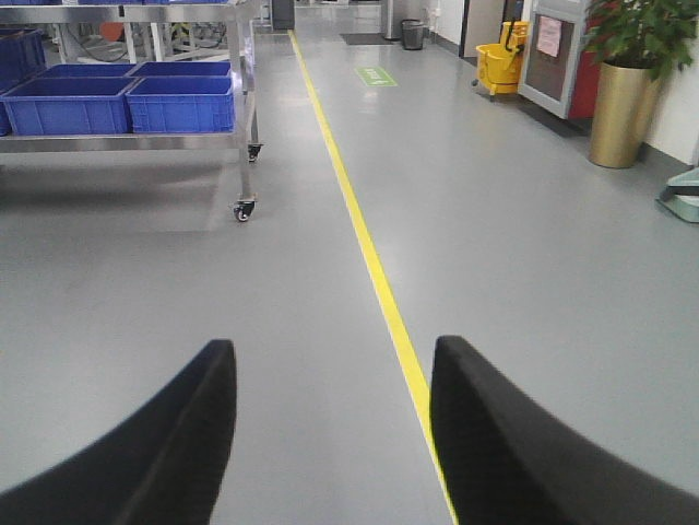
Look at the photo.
deeper of point x=472, y=419 and point x=327, y=224	Point x=327, y=224
point x=301, y=269 distance from lens	2.03 m
depth at point x=169, y=114	2.17 m
viewer distance to point x=91, y=448	0.07 m
d_depth(point x=513, y=73, point x=227, y=83)	1.57 m
spatial distance point x=301, y=269 to point x=472, y=419	1.94 m
